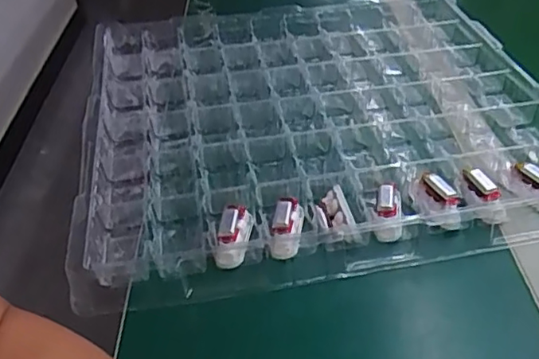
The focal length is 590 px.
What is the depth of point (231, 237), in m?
0.456
